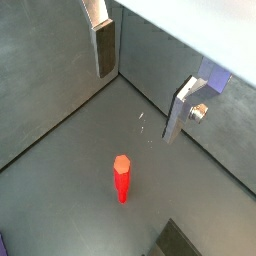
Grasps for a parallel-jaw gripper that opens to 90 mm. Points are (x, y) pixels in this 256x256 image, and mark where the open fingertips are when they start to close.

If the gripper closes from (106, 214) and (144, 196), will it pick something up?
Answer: No

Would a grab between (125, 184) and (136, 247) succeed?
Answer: No

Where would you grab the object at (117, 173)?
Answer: [[107, 177], [136, 176]]

